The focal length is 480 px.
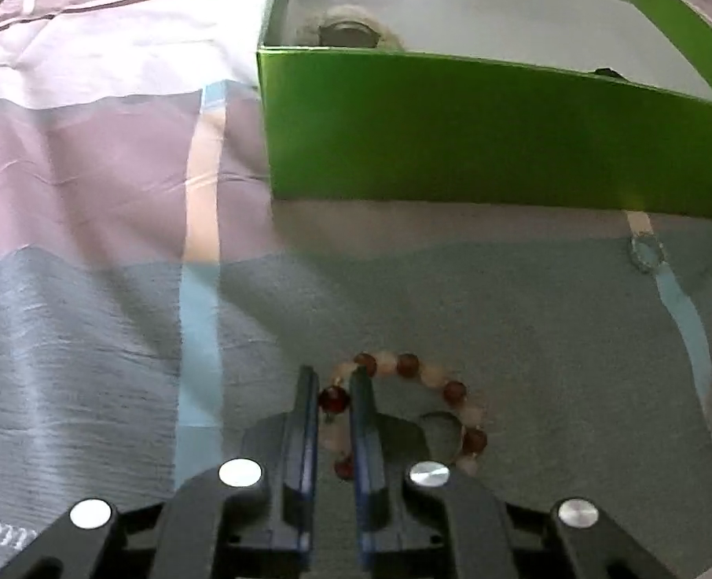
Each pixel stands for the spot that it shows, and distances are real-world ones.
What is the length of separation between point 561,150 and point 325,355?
0.410 feet

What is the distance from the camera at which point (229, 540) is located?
0.219 feet

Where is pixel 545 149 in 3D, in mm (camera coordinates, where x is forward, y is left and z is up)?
(181, -78, 56)

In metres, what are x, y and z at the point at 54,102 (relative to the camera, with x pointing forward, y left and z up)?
(0.239, 0.185, 0.112)

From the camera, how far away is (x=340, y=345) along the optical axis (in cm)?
16.8

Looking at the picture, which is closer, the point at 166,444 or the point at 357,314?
the point at 166,444

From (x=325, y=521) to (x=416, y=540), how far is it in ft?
0.248

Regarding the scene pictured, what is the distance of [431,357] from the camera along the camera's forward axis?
0.168m

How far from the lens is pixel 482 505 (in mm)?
72

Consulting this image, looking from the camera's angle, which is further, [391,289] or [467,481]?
[391,289]

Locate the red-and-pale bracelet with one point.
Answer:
(409, 412)

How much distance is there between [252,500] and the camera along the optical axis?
7.4 cm

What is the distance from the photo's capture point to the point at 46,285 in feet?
0.548

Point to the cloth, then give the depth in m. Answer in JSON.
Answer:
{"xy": [16, 310], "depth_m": 0.159}

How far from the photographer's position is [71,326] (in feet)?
0.526

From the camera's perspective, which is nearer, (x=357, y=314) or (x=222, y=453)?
(x=222, y=453)

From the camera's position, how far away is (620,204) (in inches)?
8.30

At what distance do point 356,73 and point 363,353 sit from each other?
0.095 m

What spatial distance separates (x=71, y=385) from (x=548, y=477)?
167 mm
